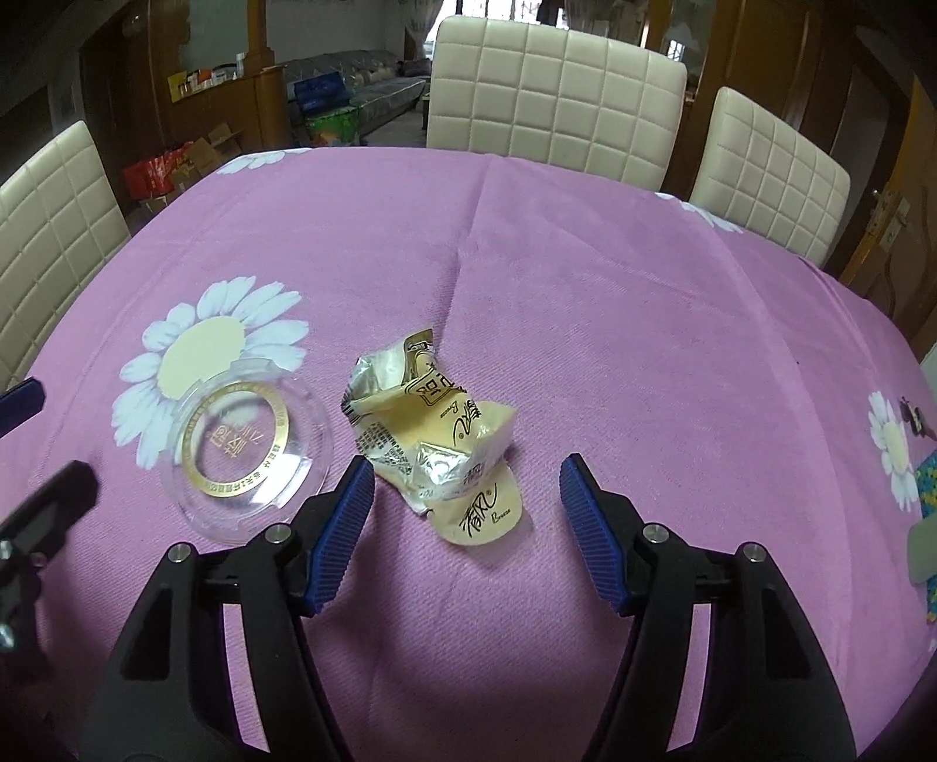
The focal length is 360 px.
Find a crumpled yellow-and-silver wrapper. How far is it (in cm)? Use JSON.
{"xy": [433, 421], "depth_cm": 12.5}
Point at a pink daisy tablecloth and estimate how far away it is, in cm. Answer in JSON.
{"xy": [585, 281], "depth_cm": 22.2}
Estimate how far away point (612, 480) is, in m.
0.141
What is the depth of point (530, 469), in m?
0.143
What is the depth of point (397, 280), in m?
0.207
